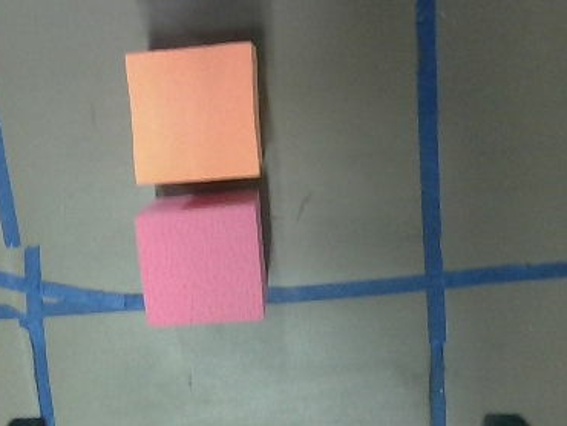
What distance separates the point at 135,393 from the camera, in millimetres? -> ~423 mm
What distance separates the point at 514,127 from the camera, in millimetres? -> ~393 mm
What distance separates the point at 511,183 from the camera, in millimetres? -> ~399 mm
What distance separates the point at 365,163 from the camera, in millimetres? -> ~396 mm
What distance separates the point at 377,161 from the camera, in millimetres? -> ~396 mm
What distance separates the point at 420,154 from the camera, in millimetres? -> ~395 mm
